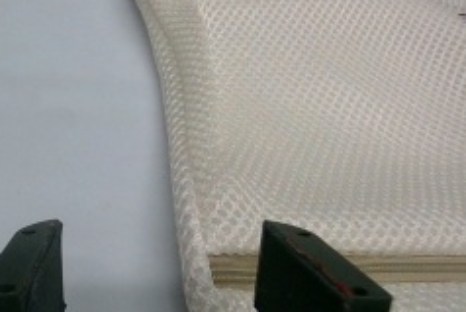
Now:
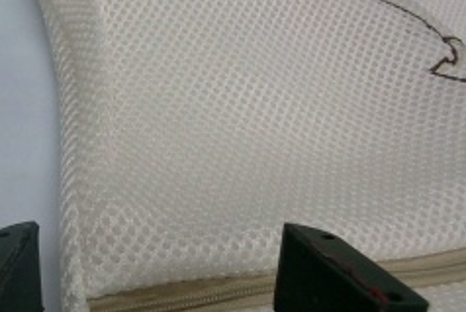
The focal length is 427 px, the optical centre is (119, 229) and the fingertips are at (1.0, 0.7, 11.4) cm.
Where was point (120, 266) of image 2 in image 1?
[237, 229]
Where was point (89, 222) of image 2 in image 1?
[206, 189]
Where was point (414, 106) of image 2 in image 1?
out of view
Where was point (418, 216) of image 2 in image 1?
out of view
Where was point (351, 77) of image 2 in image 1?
[443, 90]
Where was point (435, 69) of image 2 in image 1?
out of view
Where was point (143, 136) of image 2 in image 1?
[246, 128]
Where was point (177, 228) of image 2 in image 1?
[286, 203]
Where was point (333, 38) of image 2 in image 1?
[423, 55]
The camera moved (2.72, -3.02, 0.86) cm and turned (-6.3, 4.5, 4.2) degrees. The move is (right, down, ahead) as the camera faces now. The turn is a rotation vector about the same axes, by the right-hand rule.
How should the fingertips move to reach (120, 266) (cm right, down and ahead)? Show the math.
Same point in image 1: (237, 229)
Lens distortion: small
With the camera's turn undone = (237, 229) rotated by (6.3, -4.5, -4.2) degrees = (200, 175)
Disparity in y = 175 - 266 = -91 px
Pixels from centre = 175 - 229 = -54 px
Depth = (focal length * move down - pixels from centre * move ahead) / disparity = (427 * (-3.02) - (-54) * 0.86) / (-91) = (-1289.54 - (-46.44)) / (-91) = -1243.1 / (-91) = 13.7 cm
Right of the camera = (x - centre x) * depth / focal length = (120 - 119) * 13.7 / 427 = 0.0 cm
Down from the camera = (y - centre y) * depth / focal length = (266 - 229) * 13.7 / 427 = 1.2 cm
Offset = (right, down, depth) - fingertips = (0.0, 1.2, 13.7) - (1.0, 0.7, 11.4) = (-1.0, 0.5, 2.3) cm
Between the fingers? no
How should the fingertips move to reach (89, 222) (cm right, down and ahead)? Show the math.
Same point in image 1: (206, 189)
Lens distortion: small
With the camera's turn undone = (206, 189) rotated by (6.3, -4.5, -4.2) degrees = (168, 137)
Disparity in y = 137 - 222 = -85 px
Pixels from centre = 137 - 229 = -92 px
Depth = (focal length * move down - pixels from centre * move ahead) / disparity = (427 * (-3.02) - (-92) * 0.86) / (-85) = (-1289.54 - (-79.12)) / (-85) = -1210.42 / (-85) = 14.2 cm
Right of the camera = (x - centre x) * depth / focal length = (89 - 119) * 14.2 / 427 = -1.0 cm
Down from the camera = (y - centre y) * depth / focal length = (222 - 229) * 14.2 / 427 = -0.2 cm
Offset = (right, down, depth) - fingertips = (-1.0, -0.2, 14.2) - (1.0, 0.7, 11.4) = (-2.0, -0.9, 2.8) cm
Between the fingers? no
